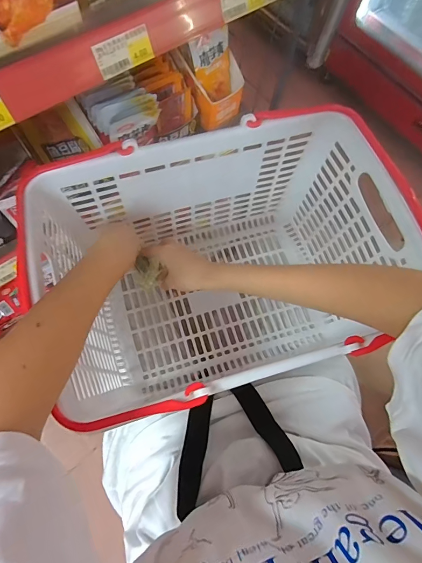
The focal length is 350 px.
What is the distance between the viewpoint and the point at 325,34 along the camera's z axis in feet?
4.356

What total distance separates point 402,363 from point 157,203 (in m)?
0.376

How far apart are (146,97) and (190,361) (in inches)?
15.02

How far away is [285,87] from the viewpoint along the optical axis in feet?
5.287

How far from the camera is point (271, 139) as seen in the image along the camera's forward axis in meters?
0.470

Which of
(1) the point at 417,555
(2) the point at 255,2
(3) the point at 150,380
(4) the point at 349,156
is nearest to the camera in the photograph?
(1) the point at 417,555

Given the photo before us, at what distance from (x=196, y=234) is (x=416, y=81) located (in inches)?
43.89

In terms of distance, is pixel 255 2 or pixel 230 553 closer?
pixel 230 553

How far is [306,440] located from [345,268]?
248mm

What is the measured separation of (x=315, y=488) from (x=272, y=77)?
1.706 meters

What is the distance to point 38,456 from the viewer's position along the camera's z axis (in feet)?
0.793

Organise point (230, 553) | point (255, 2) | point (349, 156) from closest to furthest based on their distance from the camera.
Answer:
point (230, 553)
point (255, 2)
point (349, 156)

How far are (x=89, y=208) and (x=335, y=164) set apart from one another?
350mm

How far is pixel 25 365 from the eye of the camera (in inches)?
10.15

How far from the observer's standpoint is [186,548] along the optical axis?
0.279 meters

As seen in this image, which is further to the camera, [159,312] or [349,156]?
[159,312]

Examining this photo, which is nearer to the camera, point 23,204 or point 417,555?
point 417,555

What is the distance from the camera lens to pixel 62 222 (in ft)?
1.504

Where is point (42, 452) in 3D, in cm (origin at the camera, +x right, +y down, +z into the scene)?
(-12.3, 12.4, 24.9)

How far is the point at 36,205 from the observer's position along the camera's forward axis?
401 millimetres

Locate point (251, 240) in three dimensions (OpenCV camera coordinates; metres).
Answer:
(0.071, -0.073, 0.627)

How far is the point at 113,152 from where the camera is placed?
0.412 meters

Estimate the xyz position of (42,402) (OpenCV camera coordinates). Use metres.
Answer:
(-0.129, 0.093, 0.261)
